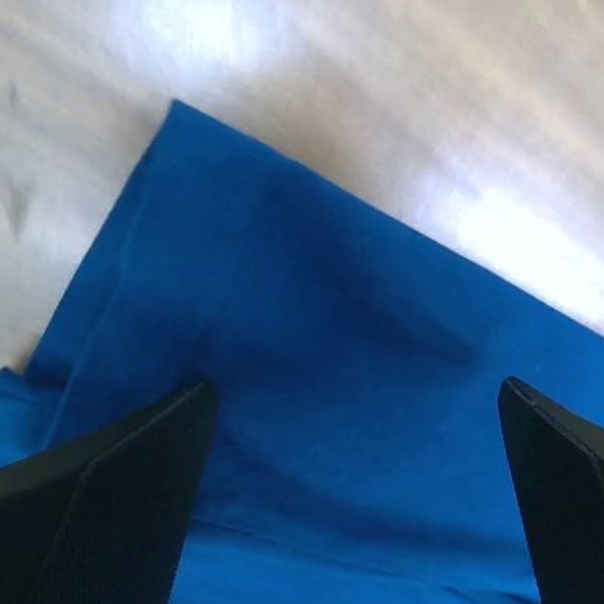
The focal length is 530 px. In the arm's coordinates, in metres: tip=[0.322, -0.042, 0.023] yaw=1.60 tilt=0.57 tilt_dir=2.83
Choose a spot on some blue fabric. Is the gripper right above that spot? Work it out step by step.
Blue fabric: pixel (359, 349)
Where the gripper would land: (347, 375)
Error right in the picture ≈ 0.004 m
Error up in the picture ≈ 0.008 m
Picture right, in the arm's axes = (cos(yaw), sin(yaw)) = (cos(1.60), sin(1.60)) = (-0.029, 1.000)
Picture up, in the arm's axes = (-sin(yaw), cos(yaw)) = (-1.000, -0.029)
Move = error right * picture right + error up * picture up = 0.004 * (-0.029, 1.000) + 0.008 * (-1.000, -0.029) = (-0.008, 0.004) m
New position = tip + move = (0.322, -0.042) + (-0.008, 0.004) = (0.314, -0.038) m
Length of the move = sqrt((-0.008)^2 + 0.004^2) = 0.009 m
Lined up (within 0.02 m)? 0.009 < 0.02, so yes
